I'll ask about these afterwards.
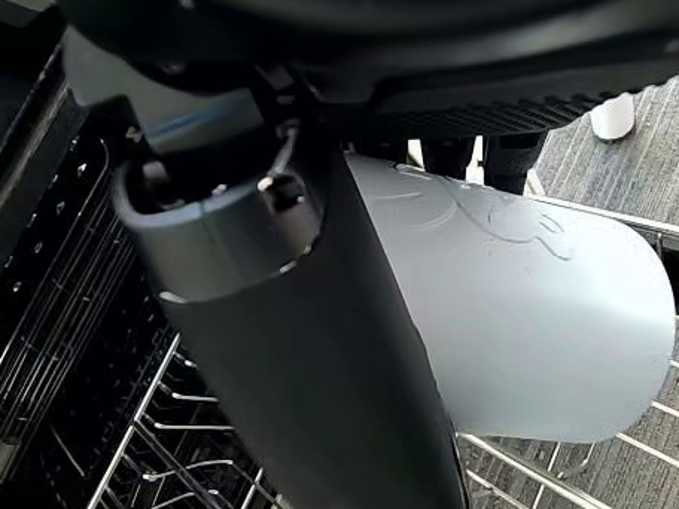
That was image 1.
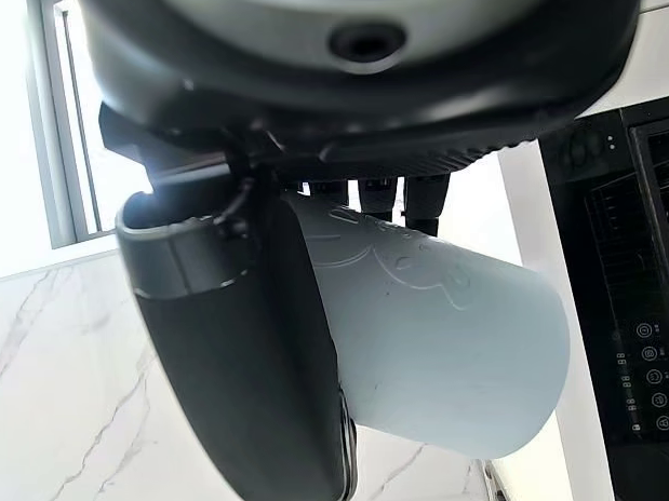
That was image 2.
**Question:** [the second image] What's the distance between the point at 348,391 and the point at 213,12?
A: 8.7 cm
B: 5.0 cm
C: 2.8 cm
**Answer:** A

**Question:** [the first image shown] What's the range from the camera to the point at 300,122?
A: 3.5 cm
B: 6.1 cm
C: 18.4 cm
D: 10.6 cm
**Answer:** B

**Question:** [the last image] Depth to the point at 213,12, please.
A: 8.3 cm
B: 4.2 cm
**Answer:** B

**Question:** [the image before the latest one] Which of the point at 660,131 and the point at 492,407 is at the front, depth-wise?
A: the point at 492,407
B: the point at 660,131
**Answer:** A

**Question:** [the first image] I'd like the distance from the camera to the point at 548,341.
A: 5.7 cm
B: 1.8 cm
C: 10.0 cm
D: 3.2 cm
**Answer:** C

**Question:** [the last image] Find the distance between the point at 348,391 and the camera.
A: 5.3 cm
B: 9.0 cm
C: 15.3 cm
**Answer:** B

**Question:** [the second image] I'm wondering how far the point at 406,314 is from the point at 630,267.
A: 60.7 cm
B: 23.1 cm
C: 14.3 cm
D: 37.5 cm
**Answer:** D

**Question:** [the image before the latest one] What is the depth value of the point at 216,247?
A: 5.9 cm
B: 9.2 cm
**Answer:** A

